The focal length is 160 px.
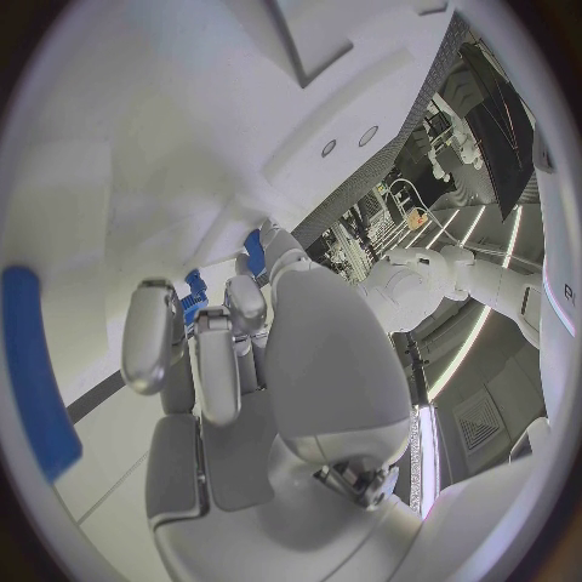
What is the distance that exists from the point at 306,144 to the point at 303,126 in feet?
0.038

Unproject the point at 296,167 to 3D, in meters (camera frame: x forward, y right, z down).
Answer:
(0.097, 0.007, -0.065)

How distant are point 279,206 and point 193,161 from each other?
94 mm

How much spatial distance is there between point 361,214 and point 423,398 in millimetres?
691

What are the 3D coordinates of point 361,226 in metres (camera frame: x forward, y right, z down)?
(0.705, 0.358, -0.246)

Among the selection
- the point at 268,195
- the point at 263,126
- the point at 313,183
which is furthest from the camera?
the point at 313,183

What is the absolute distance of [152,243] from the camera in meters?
0.061

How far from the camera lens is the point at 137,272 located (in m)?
0.064

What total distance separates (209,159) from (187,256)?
60 mm

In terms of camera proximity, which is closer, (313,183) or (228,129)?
(228,129)

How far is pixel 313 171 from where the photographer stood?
11.7cm

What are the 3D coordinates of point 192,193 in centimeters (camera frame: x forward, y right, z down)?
(6.0, -4.0, -3.4)

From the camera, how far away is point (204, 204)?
0.232 feet

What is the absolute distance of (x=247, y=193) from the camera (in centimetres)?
9.0

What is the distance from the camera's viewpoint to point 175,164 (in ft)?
0.141

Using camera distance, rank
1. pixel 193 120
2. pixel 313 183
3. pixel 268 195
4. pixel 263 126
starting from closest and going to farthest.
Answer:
1. pixel 193 120
2. pixel 263 126
3. pixel 268 195
4. pixel 313 183

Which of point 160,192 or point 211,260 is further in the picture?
point 211,260

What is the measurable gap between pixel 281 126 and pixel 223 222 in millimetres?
58

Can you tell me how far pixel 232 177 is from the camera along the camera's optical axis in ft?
0.230

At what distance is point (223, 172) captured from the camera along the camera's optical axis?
2.51 inches

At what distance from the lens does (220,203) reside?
0.259ft

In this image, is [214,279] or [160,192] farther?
[214,279]
